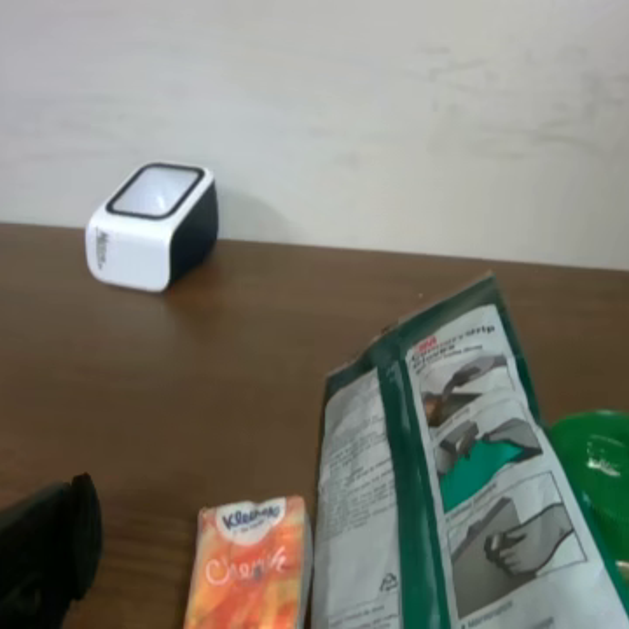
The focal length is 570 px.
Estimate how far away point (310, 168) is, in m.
0.599
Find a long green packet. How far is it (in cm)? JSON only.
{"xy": [458, 547], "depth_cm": 22.3}
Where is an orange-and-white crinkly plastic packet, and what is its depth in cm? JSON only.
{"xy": [252, 570], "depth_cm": 25.4}
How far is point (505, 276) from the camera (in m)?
0.588
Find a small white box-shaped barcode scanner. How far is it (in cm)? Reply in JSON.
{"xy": [154, 226], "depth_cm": 50.8}
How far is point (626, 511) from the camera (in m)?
0.223
